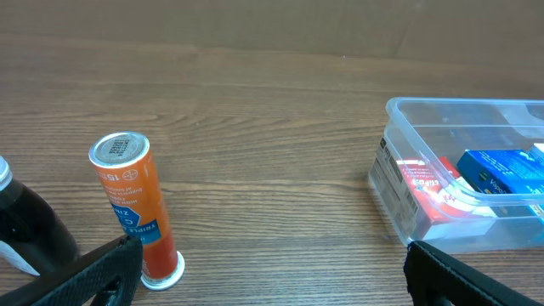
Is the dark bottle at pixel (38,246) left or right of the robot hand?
Left.
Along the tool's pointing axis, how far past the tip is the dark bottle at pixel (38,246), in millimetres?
Something like 62 millimetres.
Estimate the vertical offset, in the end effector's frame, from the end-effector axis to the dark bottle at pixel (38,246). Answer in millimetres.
Shift 60 millimetres down.
